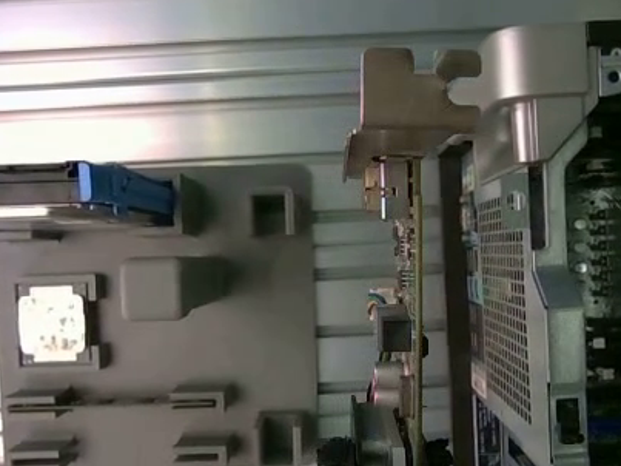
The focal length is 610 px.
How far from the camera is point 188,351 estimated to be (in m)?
0.419

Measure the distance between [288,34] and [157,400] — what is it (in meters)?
0.262

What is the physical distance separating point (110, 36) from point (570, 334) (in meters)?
0.357

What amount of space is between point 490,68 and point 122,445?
0.338 metres

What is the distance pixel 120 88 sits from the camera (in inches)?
17.10

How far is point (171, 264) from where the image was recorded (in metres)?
0.279

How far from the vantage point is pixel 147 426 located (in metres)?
0.417

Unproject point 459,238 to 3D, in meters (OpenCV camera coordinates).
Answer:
(0.099, 0.004, 0.396)

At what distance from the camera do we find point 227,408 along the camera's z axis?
41.5 cm

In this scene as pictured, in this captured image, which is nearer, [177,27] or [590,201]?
[590,201]

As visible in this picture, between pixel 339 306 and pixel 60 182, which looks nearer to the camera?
pixel 60 182

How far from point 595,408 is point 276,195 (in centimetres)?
25.6

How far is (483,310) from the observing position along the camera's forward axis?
36.1 cm

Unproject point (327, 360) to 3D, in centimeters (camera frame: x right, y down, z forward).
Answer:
(1.2, 8.9, 42.0)

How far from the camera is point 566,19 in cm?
41.5

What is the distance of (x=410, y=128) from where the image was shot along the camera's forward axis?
0.418 feet

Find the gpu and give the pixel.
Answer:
(402, 286)
